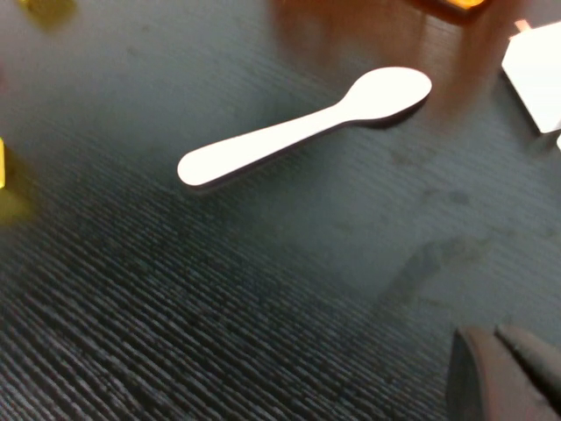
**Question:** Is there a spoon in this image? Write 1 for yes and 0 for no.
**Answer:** 1

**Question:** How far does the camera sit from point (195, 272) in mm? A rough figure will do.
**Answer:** About 284 millimetres.

